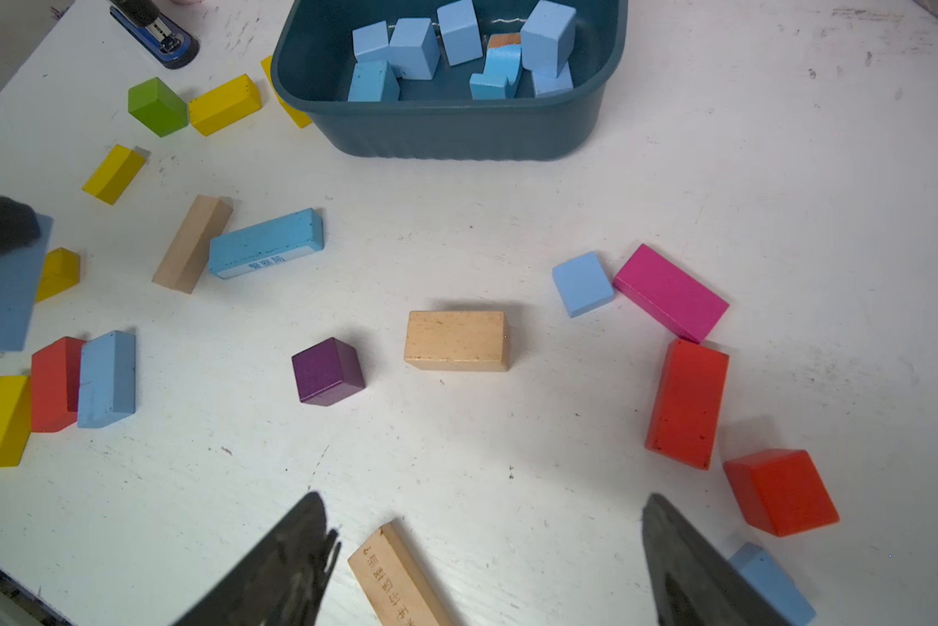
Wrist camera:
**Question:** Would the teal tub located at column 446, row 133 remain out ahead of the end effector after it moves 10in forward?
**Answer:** nope

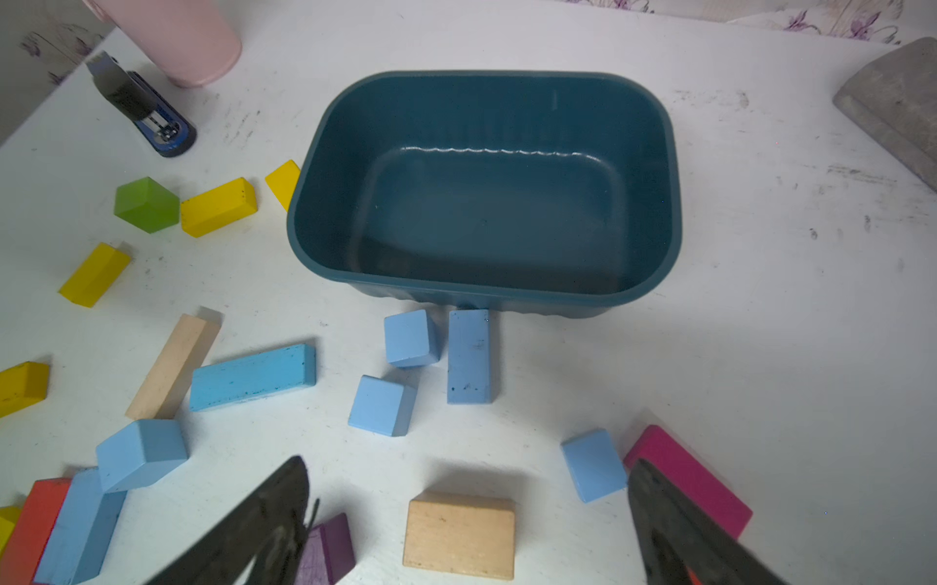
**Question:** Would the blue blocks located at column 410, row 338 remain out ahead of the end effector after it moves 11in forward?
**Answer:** nope

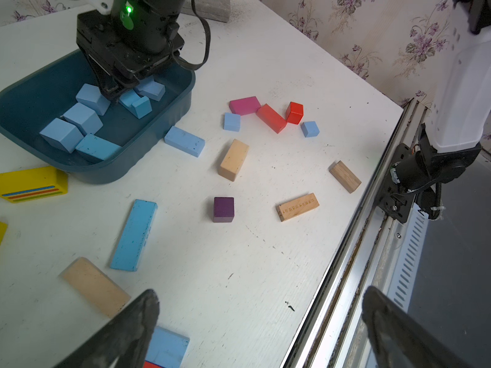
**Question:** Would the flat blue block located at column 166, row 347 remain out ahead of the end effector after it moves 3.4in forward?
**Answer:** nope

